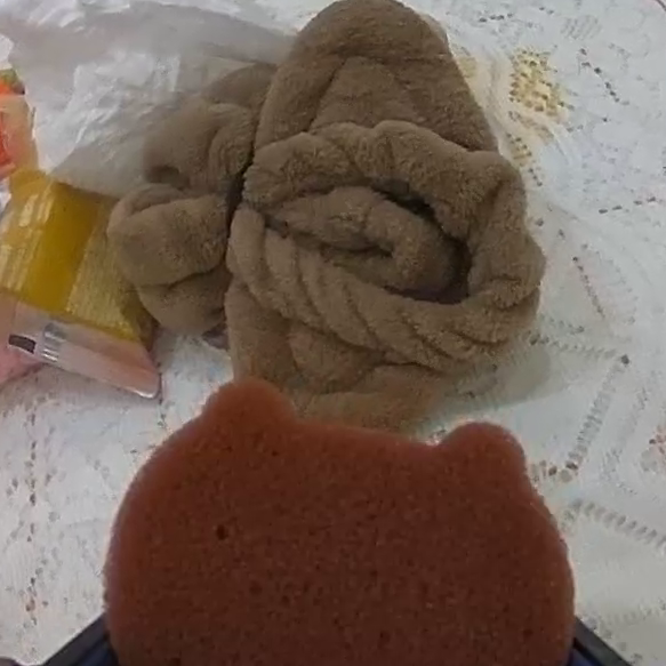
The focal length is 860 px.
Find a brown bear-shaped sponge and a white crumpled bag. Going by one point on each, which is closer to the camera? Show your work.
Brown bear-shaped sponge: at (335, 593), depth ≈ 10.3 cm
White crumpled bag: at (129, 56), depth ≈ 24.9 cm
Depths: 10.3 < 24.9
Answer: brown bear-shaped sponge
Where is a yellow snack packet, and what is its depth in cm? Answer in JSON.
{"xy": [49, 296], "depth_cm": 25.5}
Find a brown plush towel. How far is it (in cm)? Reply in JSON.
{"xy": [358, 216], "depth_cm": 22.0}
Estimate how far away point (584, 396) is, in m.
0.24
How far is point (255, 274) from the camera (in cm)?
23.1
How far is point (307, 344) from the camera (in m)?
0.23
